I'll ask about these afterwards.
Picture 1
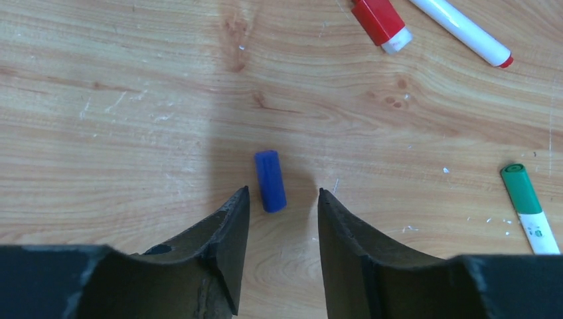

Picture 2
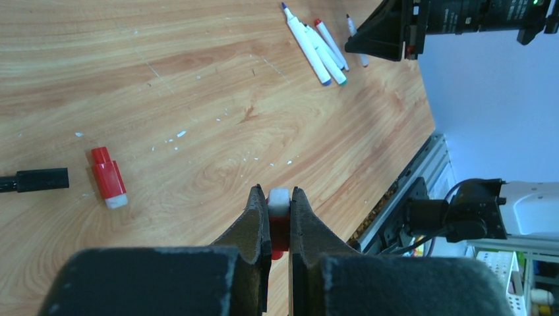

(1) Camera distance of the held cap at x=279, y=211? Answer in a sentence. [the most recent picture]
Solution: Seen from the camera, the held cap at x=279, y=211 lies at a depth of 0.111 m.
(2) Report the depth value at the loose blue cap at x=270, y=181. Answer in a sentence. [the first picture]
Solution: The range from the camera to the loose blue cap at x=270, y=181 is 0.146 m.
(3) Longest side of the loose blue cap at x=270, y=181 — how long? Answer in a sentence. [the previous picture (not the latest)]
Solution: The true length of the loose blue cap at x=270, y=181, not its pixel size, is 0.032 m.
